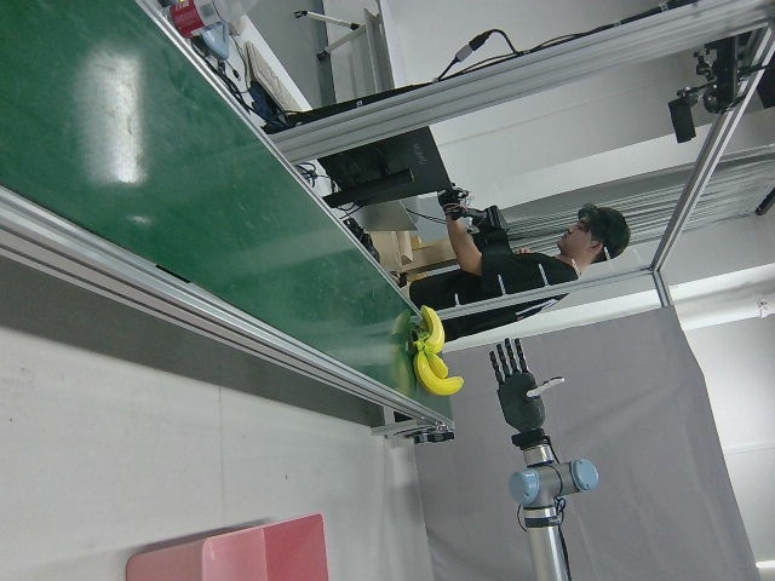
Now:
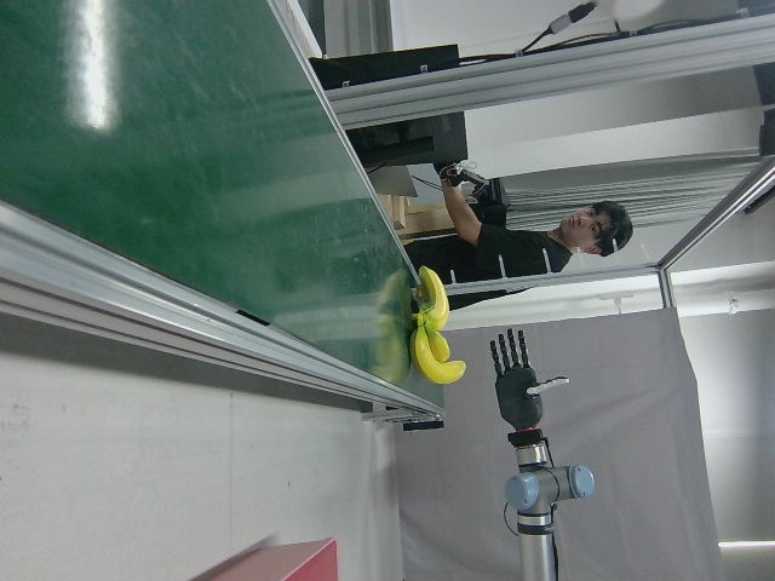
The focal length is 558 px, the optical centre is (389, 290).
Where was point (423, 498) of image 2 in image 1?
[446, 514]
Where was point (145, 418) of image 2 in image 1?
[136, 396]
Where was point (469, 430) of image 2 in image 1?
[484, 443]
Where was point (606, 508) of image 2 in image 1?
[626, 509]
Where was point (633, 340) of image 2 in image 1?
[636, 341]
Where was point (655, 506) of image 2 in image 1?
[676, 502]
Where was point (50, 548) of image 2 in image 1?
[52, 479]
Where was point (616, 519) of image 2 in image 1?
[638, 519]
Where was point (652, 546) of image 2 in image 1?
[677, 543]
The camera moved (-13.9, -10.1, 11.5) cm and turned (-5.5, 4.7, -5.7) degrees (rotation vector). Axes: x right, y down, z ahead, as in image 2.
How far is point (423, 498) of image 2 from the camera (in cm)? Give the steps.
Same point in image 1: (446, 514)
Lens distortion: small
Corrected for the turn = (446, 514) rotated by (5.5, -4.7, 5.7) degrees = (380, 455)
Disparity in x = 380 - 423 = -43 px
Pixels from centre = 380 - 389 = -9 px
Depth = (focal length * move right - pixels from centre * move ahead) / disparity = (558 * (-13.9) - (-9) * 11.5) / (-43) = (-7756.2 - (-103.5)) / (-43) = -7652.7 / (-43) = 178.0 cm
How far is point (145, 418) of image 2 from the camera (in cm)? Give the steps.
Same point in image 1: (136, 396)
Lens distortion: small
Corrected for the turn = (136, 396) rotated by (5.5, -4.7, 5.7) degrees = (75, 316)
Disparity in y = 316 - 418 = -102 px
Pixels from centre = 316 - 290 = 26 px
Depth = (focal length * move down - pixels from centre * move ahead) / disparity = (558 * (-10.1) - 26 * 11.5) / (-102) = (-5635.8 - 299) / (-102) = -5934.8 / (-102) = 58.2 cm
